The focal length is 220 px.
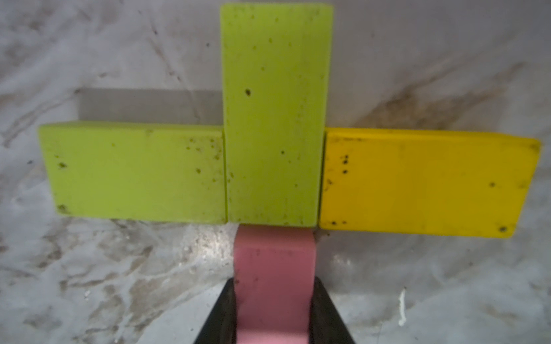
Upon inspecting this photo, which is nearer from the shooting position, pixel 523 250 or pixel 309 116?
pixel 309 116

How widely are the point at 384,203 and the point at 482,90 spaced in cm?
4.7

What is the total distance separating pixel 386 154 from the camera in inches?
2.55

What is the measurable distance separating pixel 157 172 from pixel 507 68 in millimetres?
114

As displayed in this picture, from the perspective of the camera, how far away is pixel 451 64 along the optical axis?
0.069 metres

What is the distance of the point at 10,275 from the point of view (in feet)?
0.351

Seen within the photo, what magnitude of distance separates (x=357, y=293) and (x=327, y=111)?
0.243 feet

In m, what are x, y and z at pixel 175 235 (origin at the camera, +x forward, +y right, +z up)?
(0.095, -0.042, -0.025)

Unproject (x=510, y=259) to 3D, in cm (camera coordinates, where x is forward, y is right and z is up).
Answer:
(9.0, 9.3, -3.2)

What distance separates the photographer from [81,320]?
4.44 inches

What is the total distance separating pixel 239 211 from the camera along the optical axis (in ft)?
0.239

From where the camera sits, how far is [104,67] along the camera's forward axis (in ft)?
0.250

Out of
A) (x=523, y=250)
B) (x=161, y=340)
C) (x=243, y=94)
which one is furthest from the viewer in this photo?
(x=161, y=340)

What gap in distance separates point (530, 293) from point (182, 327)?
0.497 feet

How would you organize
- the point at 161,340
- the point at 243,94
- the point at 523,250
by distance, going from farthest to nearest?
the point at 161,340 → the point at 523,250 → the point at 243,94

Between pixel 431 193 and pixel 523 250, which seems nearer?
pixel 431 193

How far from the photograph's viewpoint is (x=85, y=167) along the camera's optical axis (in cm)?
7.1

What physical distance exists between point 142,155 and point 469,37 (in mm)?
106

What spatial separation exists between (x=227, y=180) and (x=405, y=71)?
0.215 ft

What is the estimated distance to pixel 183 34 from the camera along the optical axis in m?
0.071

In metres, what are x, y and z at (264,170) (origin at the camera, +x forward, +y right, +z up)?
(0.068, -0.003, 0.001)

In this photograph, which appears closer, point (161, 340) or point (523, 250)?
point (523, 250)

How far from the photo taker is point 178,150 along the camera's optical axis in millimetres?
68
